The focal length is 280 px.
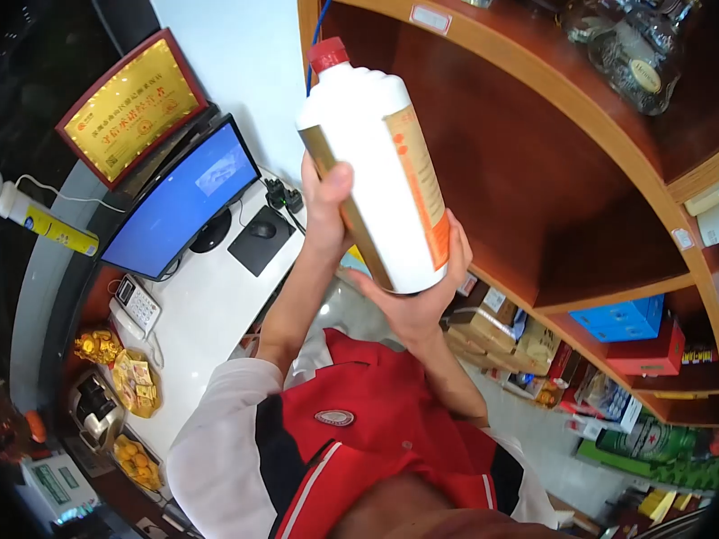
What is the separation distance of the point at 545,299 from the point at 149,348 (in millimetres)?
1213

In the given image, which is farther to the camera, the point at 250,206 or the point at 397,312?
the point at 250,206

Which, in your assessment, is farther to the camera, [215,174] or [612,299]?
[215,174]

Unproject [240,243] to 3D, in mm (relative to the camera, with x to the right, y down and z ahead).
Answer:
(-379, -80, 823)

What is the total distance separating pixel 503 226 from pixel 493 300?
1.255 ft

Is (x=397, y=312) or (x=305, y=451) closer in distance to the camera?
(x=305, y=451)

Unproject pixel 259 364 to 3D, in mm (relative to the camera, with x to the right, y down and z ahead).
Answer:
(-123, 119, 312)

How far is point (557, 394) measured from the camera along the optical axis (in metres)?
1.251

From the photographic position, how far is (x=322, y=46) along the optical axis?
0.156 m

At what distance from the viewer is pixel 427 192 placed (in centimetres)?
20.7

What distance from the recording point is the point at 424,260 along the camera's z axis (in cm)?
23.8

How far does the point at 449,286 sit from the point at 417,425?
181 mm

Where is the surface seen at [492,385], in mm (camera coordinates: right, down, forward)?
(828, 747, 1488)

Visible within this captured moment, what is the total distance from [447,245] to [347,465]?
0.702ft

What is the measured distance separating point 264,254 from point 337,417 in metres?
0.642

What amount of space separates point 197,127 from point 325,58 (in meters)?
0.723

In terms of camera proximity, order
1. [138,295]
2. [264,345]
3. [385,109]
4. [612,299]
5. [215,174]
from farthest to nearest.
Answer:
[138,295] > [215,174] > [612,299] > [264,345] > [385,109]

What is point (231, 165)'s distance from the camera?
0.661 meters

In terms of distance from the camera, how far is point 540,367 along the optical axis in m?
0.895

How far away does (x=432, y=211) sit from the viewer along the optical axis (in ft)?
0.714

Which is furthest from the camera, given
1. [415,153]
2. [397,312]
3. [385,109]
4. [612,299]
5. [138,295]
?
[138,295]

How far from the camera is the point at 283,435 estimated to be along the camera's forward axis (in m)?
0.222

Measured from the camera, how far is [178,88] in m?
0.500
